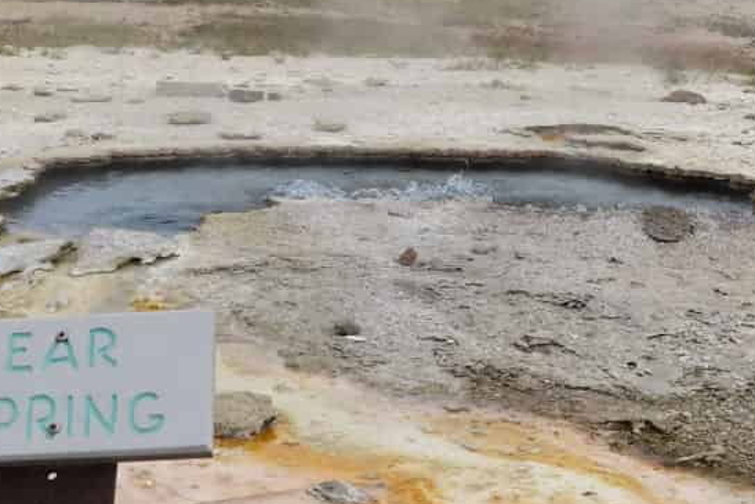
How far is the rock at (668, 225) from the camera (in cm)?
576.6
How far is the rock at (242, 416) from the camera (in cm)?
373.6
